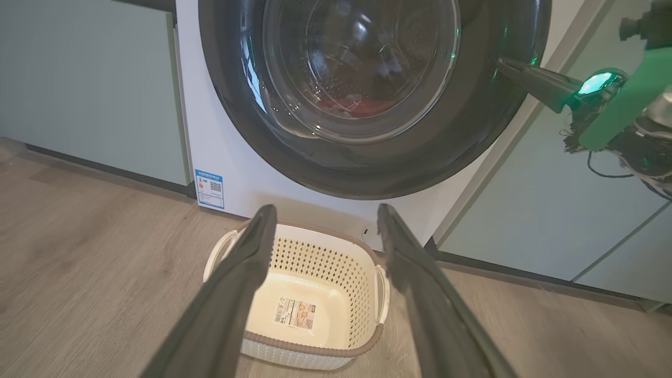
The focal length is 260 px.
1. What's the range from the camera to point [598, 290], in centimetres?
70.0
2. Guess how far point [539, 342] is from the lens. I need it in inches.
24.0
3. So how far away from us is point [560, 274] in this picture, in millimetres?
677
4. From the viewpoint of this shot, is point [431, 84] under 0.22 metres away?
no
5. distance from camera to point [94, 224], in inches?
24.3
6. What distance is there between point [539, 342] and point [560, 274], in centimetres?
19.2
